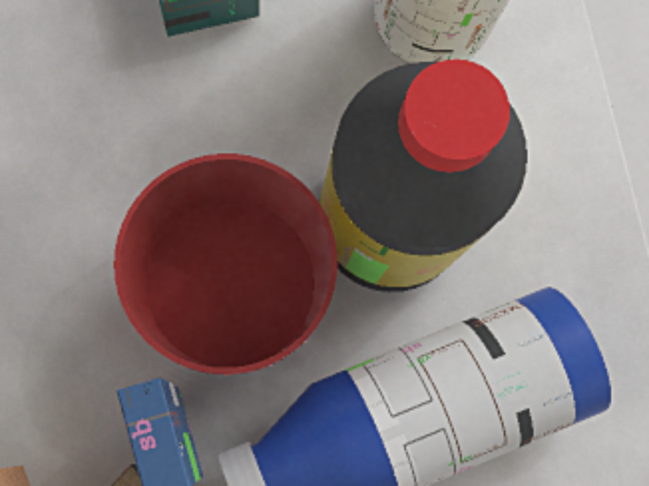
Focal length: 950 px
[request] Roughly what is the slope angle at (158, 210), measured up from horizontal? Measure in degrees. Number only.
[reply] 86
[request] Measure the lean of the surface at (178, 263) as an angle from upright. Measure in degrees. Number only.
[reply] 90
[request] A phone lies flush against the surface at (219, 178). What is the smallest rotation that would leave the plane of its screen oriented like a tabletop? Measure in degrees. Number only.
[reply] 86
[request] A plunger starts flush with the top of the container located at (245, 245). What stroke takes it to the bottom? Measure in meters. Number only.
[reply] 0.050
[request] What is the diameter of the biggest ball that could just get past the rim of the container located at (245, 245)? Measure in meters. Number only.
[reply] 0.079
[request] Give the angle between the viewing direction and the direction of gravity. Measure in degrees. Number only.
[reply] 12
